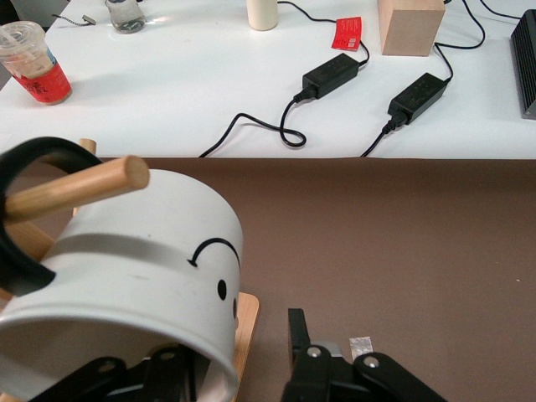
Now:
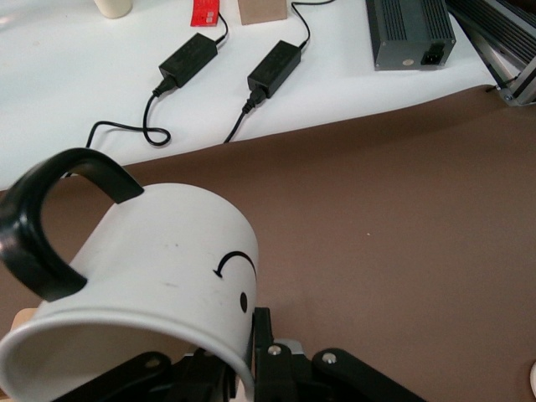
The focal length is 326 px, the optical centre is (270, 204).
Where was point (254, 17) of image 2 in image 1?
[396, 49]
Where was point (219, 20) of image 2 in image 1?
[360, 47]
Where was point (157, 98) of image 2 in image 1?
[295, 104]
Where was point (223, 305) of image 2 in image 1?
moved
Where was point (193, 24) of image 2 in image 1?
[334, 46]
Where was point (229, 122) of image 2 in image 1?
[366, 139]
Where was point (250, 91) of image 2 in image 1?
[391, 114]
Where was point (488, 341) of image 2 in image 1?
out of view
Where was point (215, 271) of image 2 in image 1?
moved
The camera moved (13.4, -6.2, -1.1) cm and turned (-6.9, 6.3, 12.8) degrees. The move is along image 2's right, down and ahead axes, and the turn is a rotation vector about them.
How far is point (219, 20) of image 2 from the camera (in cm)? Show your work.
In image 1: (360, 47)
Lens distortion: small
Without the rotation = (360, 47) rotated by (6.9, -6.3, -12.8) degrees = (285, -14)
Disparity in x = 285 - 219 = 66 px
Pixels from centre = 285 - 270 = 15 px
Depth = (focal length * move right - pixels from centre * move ahead) / disparity = (326 * 13.4 - 15 * (-1.1)) / 66 = (4368.4 - (-16.5)) / 66 = 4384.9 / 66 = 66.4 cm
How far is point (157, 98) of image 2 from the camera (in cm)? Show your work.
In image 1: (295, 104)
Lens distortion: small
Without the rotation = (295, 104) rotated by (6.9, -6.3, -12.8) degrees = (231, 60)
Disparity in x = 231 - 157 = 74 px
Pixels from centre = 231 - 270 = -39 px
Depth = (focal length * move right - pixels from centre * move ahead) / disparity = (326 * 13.4 - (-39) * (-1.1)) / 74 = (4368.4 - 42.9) / 74 = 4325.5 / 74 = 58.5 cm
